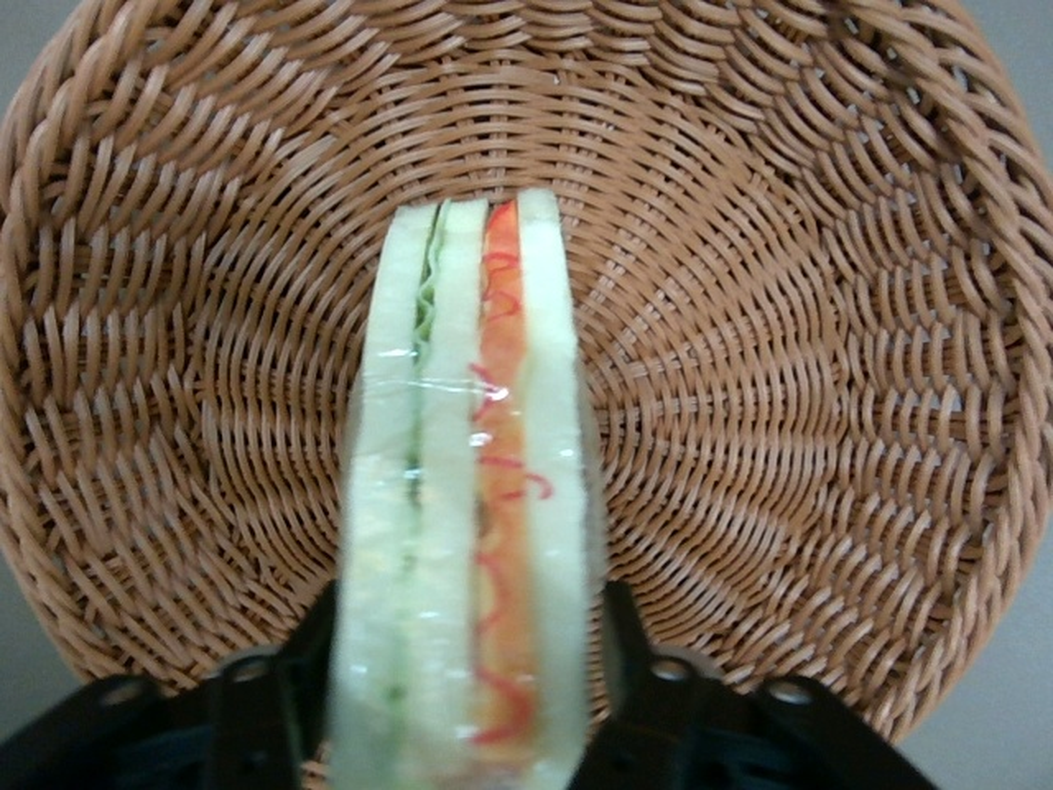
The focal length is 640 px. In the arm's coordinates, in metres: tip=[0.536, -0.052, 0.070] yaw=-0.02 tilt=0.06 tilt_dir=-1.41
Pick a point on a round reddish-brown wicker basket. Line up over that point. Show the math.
Round reddish-brown wicker basket: at (802, 185)
Where the gripper would land: (483, 607)
Offset right in the image ≈ 0.097 m
Offset up in the image ≈ 0.108 m
Image right, in the arm's axes = (cos(yaw), sin(yaw)) = (cos(-0.02), sin(-0.02)) = (1.000, -0.020)
Image up, in the arm's axes = (-sin(yaw), cos(yaw)) = (0.020, 1.000)
Move = offset right × image right + offset up × image up = 0.097 × (1.000, -0.020) + 0.108 × (0.020, 1.000) = (0.099, 0.106) m
Goal = tip + move = (0.536, -0.052) + (0.099, 0.106) = (0.635, 0.054) m
Length of the move = √(0.099² + 0.106²) = 0.145 m
Lined up already (within 0.02 m)? 0.145 ≥ 0.02, so no
